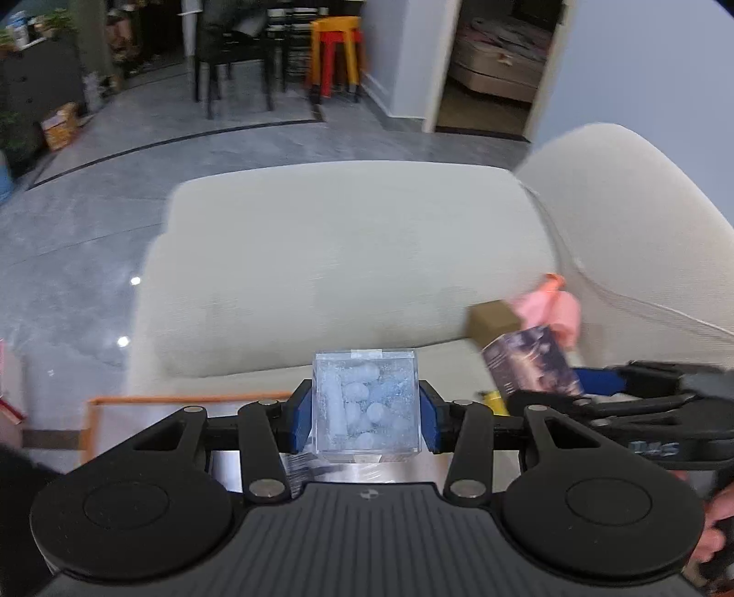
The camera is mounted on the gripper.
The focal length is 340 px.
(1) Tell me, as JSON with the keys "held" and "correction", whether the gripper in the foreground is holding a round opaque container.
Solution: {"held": "clear square container with pale pieces inside", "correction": "the container is square and see-through, not round and opaque"}
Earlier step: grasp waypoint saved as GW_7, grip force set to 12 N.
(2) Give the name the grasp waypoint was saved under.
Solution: GW_7
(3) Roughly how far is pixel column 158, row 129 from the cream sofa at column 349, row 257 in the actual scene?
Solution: They're about 2.10m apart.
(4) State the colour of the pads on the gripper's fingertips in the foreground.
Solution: The fingertip pads are blue.
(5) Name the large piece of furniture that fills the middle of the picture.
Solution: It is a sofa.
